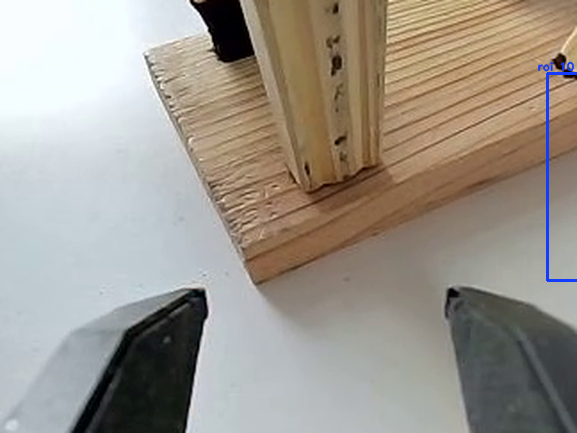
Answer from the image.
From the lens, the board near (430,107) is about 0.226 metres away.
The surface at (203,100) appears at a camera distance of 0.241 metres.
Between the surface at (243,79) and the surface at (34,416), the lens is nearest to the surface at (34,416).
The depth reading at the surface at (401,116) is 0.224 metres.
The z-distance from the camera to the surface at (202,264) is 0.222 metres.
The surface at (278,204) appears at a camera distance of 0.203 metres.
